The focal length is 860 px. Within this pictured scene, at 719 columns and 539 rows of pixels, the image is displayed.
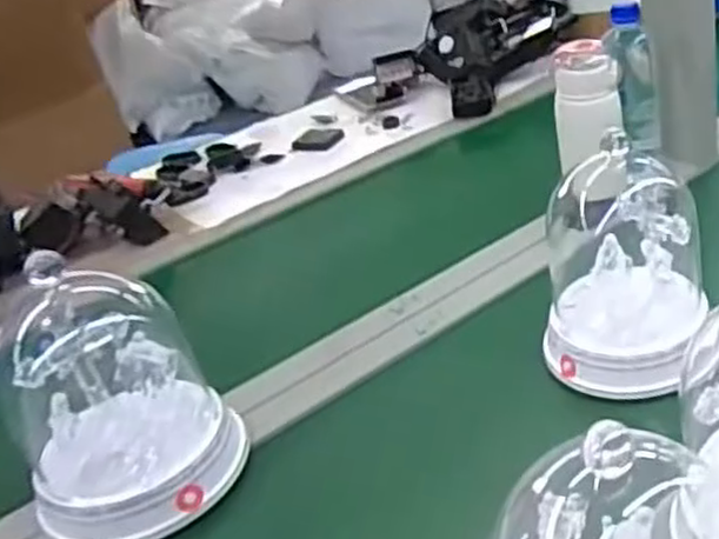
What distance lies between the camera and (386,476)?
2.650 feet

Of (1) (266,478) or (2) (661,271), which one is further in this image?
(1) (266,478)

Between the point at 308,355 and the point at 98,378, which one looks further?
the point at 308,355

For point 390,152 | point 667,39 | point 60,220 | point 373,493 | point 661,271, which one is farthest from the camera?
point 390,152

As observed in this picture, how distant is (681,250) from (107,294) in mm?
446

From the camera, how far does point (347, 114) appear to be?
1317 millimetres

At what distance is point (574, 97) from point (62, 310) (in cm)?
50.9

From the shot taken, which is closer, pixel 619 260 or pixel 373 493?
pixel 619 260

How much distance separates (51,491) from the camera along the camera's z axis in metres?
0.721

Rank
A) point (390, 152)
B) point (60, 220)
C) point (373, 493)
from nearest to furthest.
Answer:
point (373, 493) → point (60, 220) → point (390, 152)

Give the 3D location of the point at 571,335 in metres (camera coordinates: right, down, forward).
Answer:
(0.179, 0.056, 0.702)

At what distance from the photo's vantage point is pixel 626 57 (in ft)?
2.889

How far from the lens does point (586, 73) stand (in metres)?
0.841

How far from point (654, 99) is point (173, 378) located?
573mm

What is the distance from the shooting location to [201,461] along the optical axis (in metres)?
0.706

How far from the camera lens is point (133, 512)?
69.9 centimetres

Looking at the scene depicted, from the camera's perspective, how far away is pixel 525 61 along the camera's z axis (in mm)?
1315

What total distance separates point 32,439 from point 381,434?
27.5cm

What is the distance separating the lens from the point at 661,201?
0.689 m

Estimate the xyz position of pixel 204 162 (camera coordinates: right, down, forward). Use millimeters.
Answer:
(-195, -145, 1235)

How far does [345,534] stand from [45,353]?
28.5 cm

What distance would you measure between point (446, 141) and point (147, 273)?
0.436 meters

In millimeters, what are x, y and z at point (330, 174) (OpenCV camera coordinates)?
(-31, -130, 1213)
